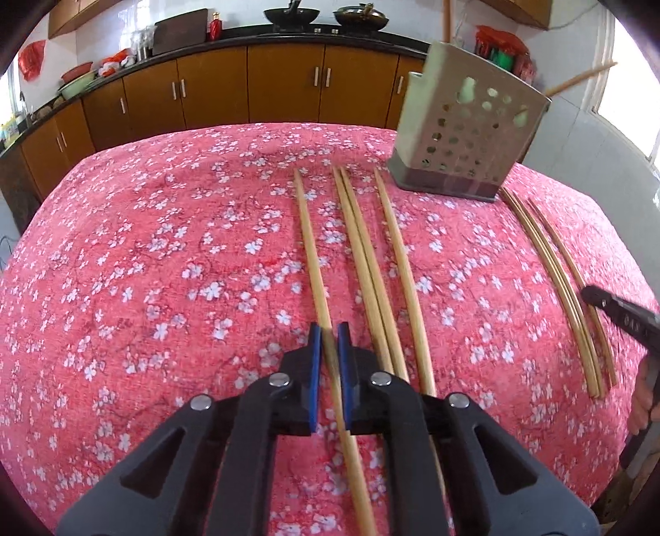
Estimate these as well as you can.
For my depth test, please say which of the perforated grey utensil holder at (466, 132) and the point at (173, 262) is the farther object. Reply in plain English.
=> Ranking the perforated grey utensil holder at (466, 132) and the point at (173, 262) by depth, the farther comes out as the perforated grey utensil holder at (466, 132).
When you look at this photo, can you tell me which of the two, the point at (427, 319) or the point at (232, 407), is positioned farther away from the camera that took it? Reply in plain English.
=> Ranking the point at (427, 319) and the point at (232, 407) by depth, the farther comes out as the point at (427, 319).
What is the depth value of the red flowered tablecloth at (164, 247)? Reply in plain English.
=> The camera is separated from the red flowered tablecloth at (164, 247) by 15 centimetres.
